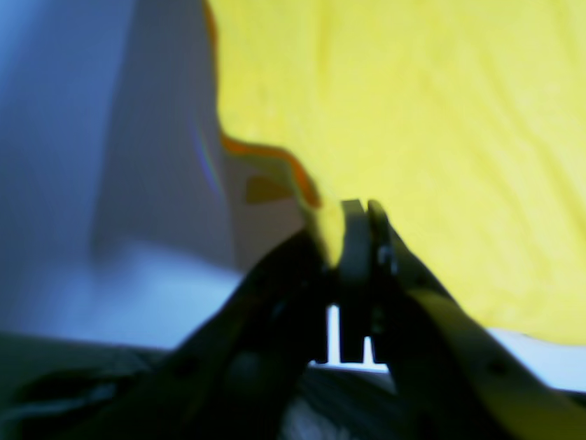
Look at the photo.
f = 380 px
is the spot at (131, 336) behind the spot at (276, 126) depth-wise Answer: No.
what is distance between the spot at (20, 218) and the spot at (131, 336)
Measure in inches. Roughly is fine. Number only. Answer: 2
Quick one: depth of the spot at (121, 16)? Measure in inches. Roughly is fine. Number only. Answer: 7
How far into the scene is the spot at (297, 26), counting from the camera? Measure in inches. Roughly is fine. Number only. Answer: 7
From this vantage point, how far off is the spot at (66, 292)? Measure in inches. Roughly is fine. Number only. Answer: 6
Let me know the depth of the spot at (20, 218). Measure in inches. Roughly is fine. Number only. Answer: 6
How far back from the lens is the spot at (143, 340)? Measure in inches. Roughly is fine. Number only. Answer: 6
